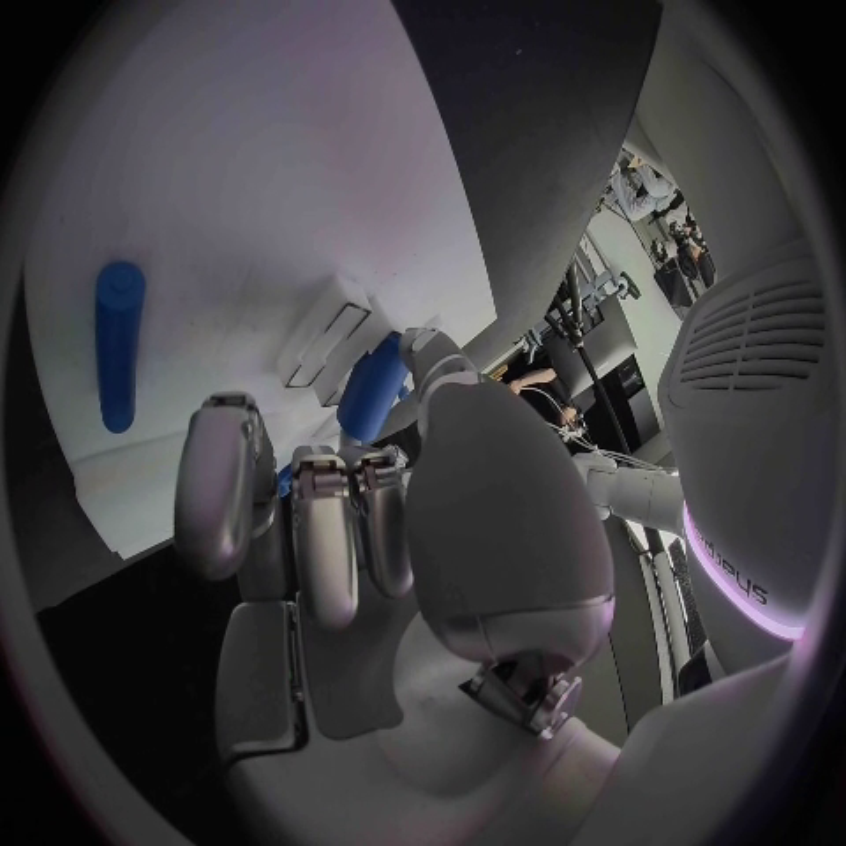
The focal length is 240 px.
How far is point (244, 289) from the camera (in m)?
0.068
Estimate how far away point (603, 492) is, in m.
0.419
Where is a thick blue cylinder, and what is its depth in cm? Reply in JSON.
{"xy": [374, 383], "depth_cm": 13.5}
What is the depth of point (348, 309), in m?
0.097
